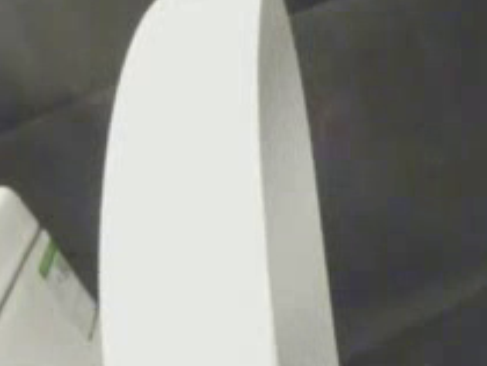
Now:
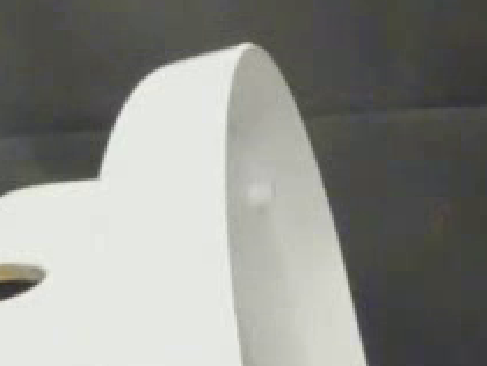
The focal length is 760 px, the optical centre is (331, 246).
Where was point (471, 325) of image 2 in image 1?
[406, 221]
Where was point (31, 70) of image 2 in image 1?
out of view
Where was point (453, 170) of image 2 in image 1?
[322, 77]
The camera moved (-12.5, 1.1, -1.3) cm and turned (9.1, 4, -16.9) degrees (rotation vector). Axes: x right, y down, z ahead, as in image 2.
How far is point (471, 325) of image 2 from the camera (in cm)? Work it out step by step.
Match in image 1: (406, 221)
Lens distortion: too large to triangulate
Depth by eye ~ 71.9 cm
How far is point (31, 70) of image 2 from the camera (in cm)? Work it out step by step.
Match in image 1: out of view, so can't triangulate
Depth by eye ~ 51.0 cm
